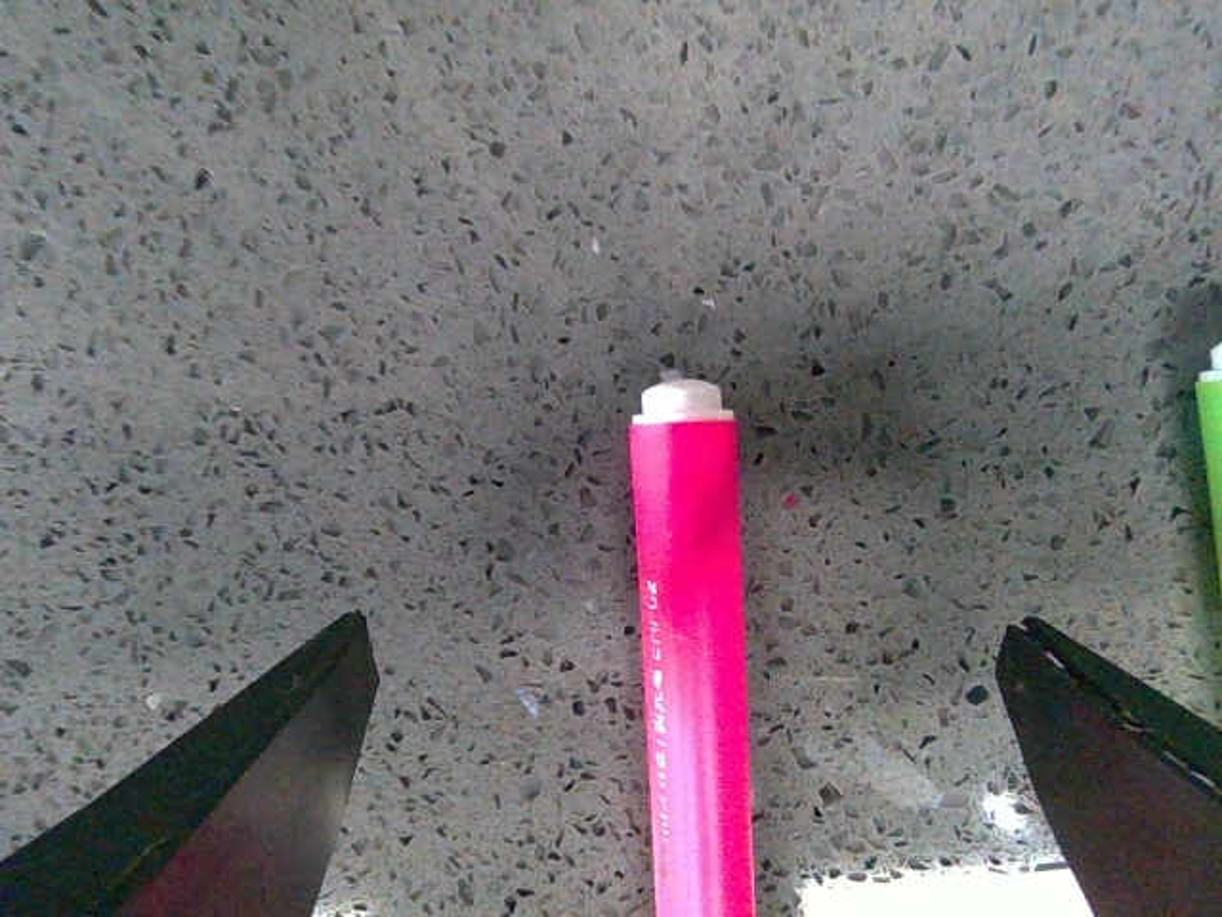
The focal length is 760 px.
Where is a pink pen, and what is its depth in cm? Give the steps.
Pixel: (684, 440)
Endpoints: (645, 651), (746, 646)
Apparent size = √((746 - 645)² + (651 - 646)²) = 101 px
Actual size ≈ 1.5 cm
Distance from the camera = focal length × actual size / apparent size = 760 × 1.5 / 101 = 11.3 cm
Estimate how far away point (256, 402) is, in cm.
12.3
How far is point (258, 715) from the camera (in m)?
0.077
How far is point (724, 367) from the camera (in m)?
0.118
